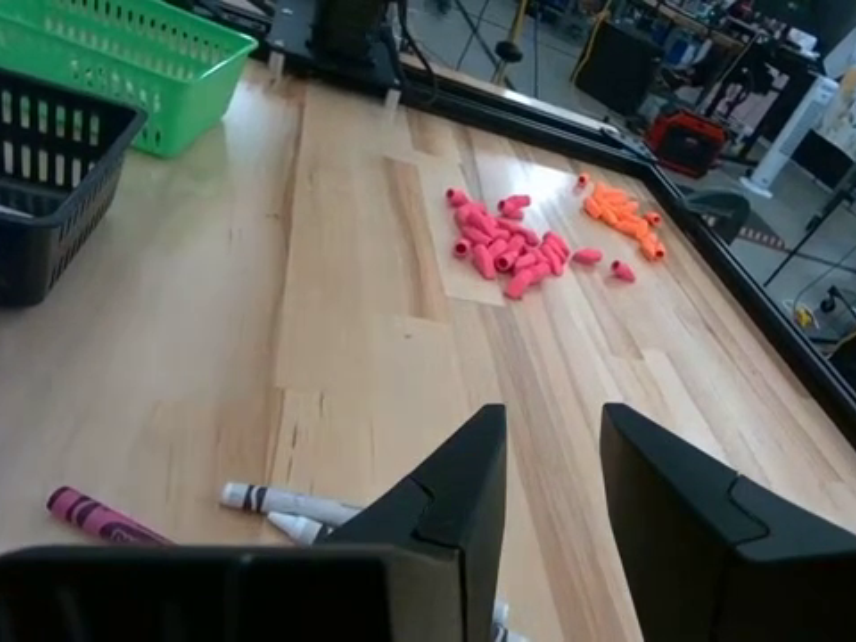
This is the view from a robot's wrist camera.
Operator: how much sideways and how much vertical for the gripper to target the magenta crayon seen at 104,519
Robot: Move 5.3 inches to the left and 2.5 inches down to align with the magenta crayon seen at 104,519.
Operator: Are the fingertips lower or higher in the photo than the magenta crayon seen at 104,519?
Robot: The fingertips are higher in the photo.
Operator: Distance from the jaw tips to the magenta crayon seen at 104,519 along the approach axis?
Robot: Estimated 2.0 inches.
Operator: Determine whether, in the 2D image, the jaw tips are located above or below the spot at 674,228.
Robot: In the 2D image, the jaw tips are below the spot at 674,228.
